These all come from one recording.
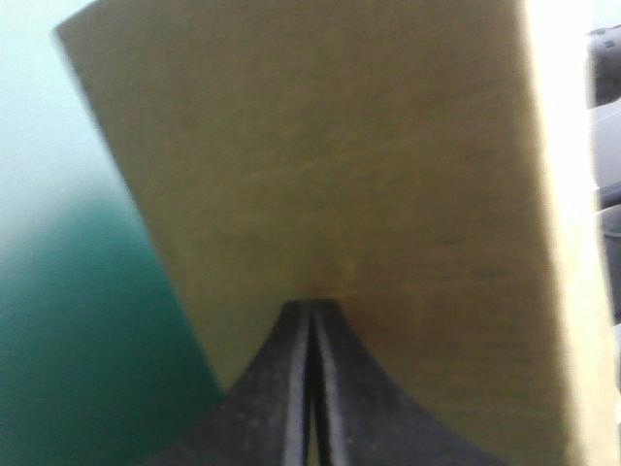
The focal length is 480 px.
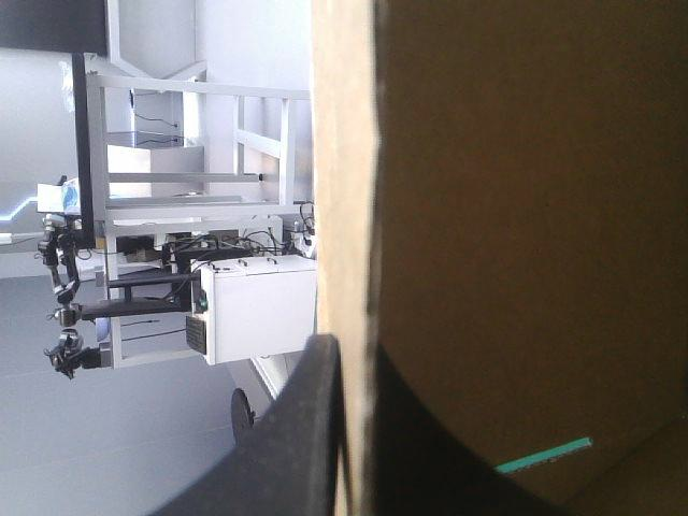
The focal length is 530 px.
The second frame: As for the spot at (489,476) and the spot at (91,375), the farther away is the spot at (91,375).
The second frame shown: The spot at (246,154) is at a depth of 3672 millimeters.
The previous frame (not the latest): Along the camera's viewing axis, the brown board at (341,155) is 112 millimeters out.
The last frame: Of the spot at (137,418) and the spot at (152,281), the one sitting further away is the spot at (137,418).
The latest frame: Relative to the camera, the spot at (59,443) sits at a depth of 3085 millimeters.
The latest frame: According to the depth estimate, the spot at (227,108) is 3823 millimeters from the camera.
